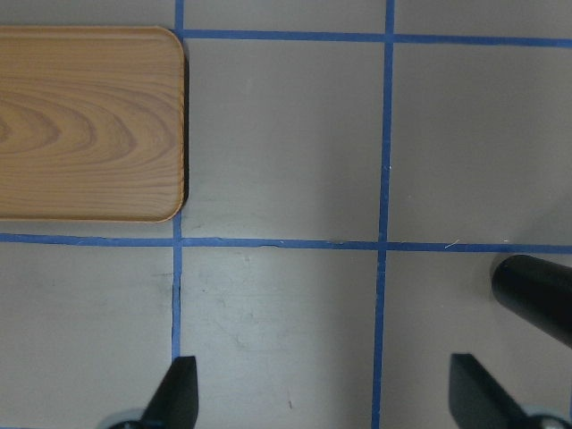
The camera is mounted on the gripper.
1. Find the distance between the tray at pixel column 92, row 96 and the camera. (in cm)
47.6 cm
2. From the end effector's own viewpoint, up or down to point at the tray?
up
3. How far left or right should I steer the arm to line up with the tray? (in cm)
23.8 cm to the left
